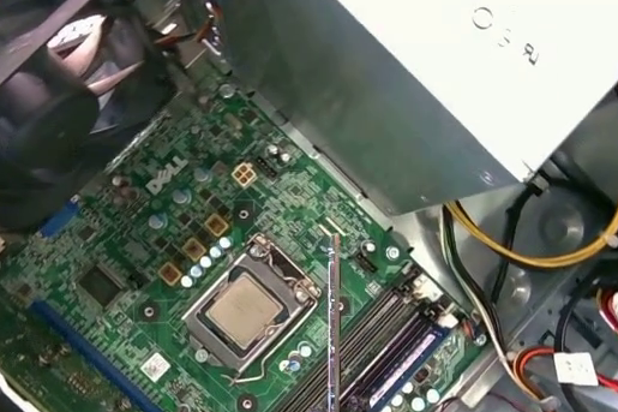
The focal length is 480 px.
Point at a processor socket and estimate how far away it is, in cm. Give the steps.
Position in the image: (261, 300)
Edges: (211, 354), (292, 263)
Span in the image = √((292 − 211)² + (354 − 263)²) = 122 px
Actual span ≈ 6.7 cm
Depth = focal length × actual span / span in the image = 480 × 6.7 / 122 = 26.4 cm
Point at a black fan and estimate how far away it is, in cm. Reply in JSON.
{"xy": [17, 133], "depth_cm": 15.2}
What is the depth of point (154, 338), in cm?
26.4
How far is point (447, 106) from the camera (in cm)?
13.4
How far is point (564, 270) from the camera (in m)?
0.29
